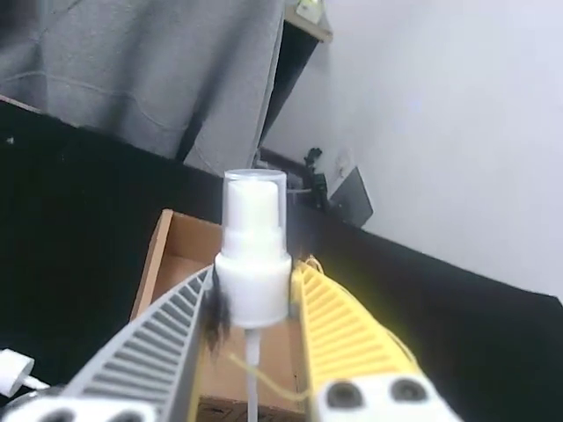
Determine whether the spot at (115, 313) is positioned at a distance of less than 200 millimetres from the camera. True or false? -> False
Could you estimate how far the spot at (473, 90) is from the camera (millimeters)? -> 1149
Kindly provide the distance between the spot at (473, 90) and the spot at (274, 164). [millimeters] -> 1148
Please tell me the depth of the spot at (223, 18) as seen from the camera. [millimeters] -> 544
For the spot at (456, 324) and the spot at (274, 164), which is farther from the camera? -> spot at (274, 164)
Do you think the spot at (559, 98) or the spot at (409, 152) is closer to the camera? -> spot at (559, 98)
